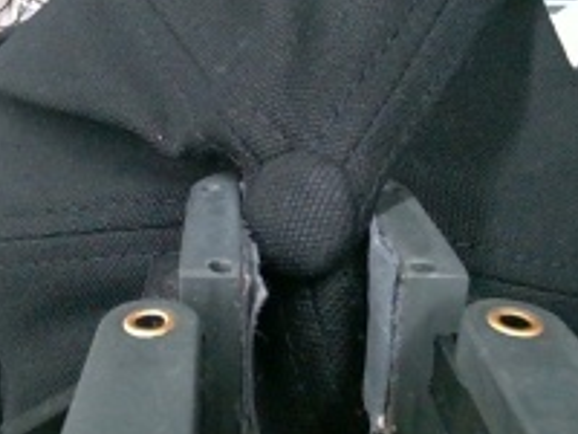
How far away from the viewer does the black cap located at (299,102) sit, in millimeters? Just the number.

103

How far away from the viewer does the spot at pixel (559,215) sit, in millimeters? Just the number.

120

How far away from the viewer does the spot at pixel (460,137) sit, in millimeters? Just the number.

117

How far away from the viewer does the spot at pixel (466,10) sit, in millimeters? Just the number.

120

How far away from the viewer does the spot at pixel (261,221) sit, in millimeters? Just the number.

93

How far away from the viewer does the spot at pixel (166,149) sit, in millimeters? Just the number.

103

